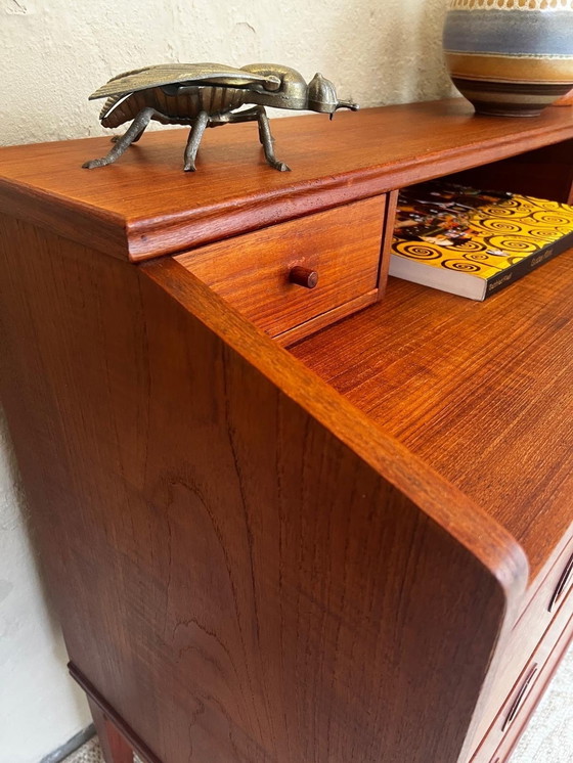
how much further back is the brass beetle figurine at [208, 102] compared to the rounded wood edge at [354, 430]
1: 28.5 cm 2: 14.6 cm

2

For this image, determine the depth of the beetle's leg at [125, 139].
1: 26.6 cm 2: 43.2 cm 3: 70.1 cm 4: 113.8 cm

3

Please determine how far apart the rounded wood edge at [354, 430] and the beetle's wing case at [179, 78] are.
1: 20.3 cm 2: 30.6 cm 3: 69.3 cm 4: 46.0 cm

2

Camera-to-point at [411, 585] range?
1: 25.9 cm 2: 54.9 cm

2

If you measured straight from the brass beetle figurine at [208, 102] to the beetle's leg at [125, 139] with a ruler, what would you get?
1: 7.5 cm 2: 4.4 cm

1

